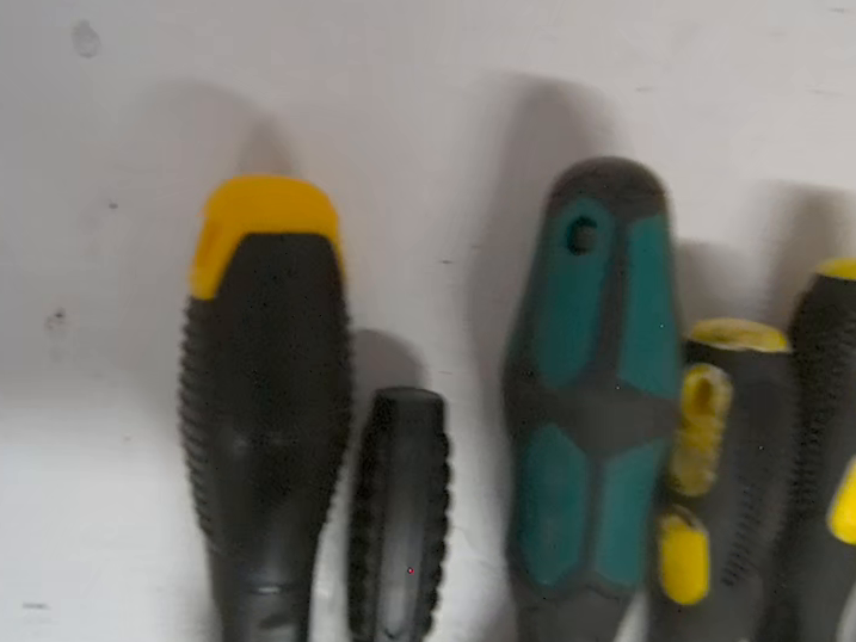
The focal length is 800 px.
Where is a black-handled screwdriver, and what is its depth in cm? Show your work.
Position in the image: (722, 475)
Edge pixels: (651, 593), (761, 613)
Apparent size = sqrt((761 - 651)**2 + (613 - 593)**2) = 112 px
True size ~ 2.1 cm
Distance from the camera = focal length * true size / apparent size = 800 * 2.1 / 112 = 15.0 cm
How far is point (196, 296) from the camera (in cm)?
12.8
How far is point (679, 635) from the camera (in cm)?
15.6
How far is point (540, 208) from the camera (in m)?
0.16
